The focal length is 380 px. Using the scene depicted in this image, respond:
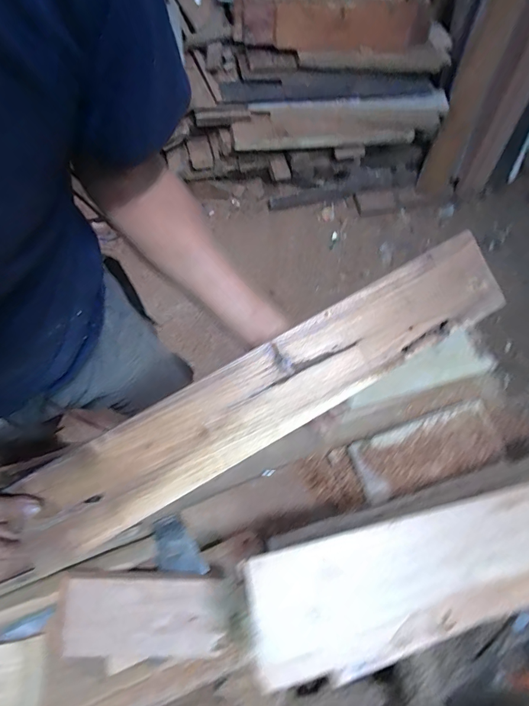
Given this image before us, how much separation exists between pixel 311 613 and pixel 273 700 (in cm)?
51.8

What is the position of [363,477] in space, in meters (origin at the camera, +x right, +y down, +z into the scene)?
(0.175, 0.219, 0.675)

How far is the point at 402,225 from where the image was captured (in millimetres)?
1729

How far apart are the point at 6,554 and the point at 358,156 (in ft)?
5.36

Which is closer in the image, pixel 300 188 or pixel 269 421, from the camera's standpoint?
pixel 269 421

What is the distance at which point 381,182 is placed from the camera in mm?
1729

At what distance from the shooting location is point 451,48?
1.41 m

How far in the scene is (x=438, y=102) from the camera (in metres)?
1.40

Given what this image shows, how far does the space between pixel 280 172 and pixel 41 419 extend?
4.537ft

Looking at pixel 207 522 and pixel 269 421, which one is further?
pixel 207 522

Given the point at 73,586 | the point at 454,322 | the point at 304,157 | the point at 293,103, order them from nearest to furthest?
the point at 454,322
the point at 73,586
the point at 293,103
the point at 304,157

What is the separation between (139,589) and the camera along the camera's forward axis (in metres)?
0.58

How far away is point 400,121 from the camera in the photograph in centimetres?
139.4

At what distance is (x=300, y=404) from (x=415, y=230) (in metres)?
1.53

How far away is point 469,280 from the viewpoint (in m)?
0.47

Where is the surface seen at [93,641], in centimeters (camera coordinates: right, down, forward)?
(-24.6, 41.5, 54.9)

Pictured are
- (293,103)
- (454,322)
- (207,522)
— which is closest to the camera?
(454,322)

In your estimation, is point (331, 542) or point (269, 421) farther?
point (269, 421)

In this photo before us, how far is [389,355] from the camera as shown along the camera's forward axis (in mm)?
464

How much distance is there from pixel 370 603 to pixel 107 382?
0.46m

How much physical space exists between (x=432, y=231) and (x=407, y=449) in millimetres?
1335

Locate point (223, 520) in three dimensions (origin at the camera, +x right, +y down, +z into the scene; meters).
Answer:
(-0.074, 0.303, 0.689)

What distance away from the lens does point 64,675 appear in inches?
22.94
